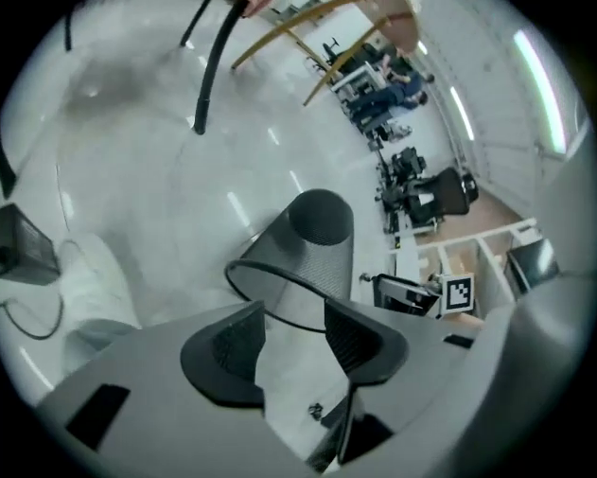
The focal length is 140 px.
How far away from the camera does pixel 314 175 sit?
1.978 feet

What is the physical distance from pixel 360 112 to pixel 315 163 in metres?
2.112

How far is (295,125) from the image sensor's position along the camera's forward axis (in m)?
0.583

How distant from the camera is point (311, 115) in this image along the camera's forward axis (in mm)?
756

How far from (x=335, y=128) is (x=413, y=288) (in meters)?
1.372

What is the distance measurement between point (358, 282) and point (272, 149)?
77.5cm

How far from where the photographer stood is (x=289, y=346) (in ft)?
1.178

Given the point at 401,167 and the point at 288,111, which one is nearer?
the point at 288,111

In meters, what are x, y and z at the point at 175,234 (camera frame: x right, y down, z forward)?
(-0.231, -0.008, 0.219)

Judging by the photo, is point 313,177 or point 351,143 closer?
point 313,177

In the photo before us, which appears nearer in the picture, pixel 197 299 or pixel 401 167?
pixel 197 299

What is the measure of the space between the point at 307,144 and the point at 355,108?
6.187 ft

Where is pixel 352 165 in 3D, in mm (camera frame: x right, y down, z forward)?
(475, -648, 1126)

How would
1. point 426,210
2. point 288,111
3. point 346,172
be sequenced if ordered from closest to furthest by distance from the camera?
point 288,111
point 346,172
point 426,210

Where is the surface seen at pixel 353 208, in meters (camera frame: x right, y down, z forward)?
(0.361, -0.199, 0.894)

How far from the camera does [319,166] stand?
0.656 m

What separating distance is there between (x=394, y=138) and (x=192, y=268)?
14.709 feet

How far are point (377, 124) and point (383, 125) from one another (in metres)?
1.150

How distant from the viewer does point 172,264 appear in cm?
20.8

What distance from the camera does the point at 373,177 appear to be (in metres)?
1.835

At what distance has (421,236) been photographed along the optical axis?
7.178 feet

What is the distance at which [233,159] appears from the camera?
32.8 cm

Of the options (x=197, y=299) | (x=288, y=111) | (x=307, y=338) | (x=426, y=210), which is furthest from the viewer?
(x=426, y=210)
